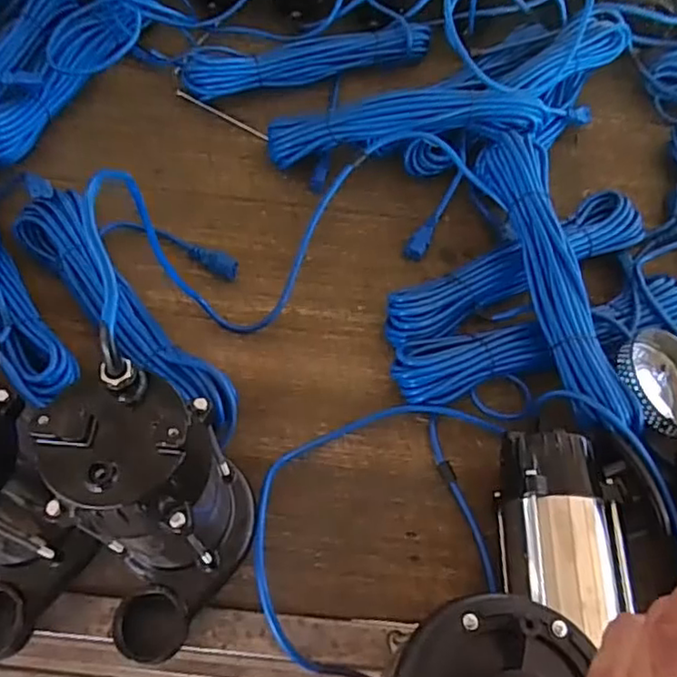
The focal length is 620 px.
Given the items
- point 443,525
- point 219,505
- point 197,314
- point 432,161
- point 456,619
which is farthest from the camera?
point 432,161

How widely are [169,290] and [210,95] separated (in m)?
0.32

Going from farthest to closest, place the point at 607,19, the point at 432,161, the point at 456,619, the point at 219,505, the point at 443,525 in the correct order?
1. the point at 607,19
2. the point at 432,161
3. the point at 443,525
4. the point at 219,505
5. the point at 456,619

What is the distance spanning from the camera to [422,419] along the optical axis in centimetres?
64.3

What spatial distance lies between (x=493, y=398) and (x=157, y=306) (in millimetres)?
389

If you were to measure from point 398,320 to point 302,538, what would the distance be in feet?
0.81

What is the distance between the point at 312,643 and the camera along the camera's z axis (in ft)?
1.78

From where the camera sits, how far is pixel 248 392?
65.4cm

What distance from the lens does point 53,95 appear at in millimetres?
809

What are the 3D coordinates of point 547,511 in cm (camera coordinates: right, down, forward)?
(18.4, 15.2, 54.1)

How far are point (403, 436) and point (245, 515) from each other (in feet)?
0.61

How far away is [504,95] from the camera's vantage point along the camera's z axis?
0.74 meters

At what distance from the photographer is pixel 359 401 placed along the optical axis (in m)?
0.66

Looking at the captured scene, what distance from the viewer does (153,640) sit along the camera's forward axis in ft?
1.60

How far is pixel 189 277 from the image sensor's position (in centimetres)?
73.0

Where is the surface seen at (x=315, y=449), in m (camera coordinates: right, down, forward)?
(-0.024, 0.113, 0.626)

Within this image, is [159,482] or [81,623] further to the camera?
[81,623]

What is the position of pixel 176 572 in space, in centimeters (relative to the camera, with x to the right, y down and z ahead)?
(-13.3, 19.2, 50.6)

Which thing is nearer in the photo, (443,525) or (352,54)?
(443,525)

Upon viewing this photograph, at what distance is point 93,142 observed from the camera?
82.0cm

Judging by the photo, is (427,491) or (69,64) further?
(69,64)

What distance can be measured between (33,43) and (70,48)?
52 mm

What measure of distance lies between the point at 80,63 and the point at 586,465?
80.3 cm
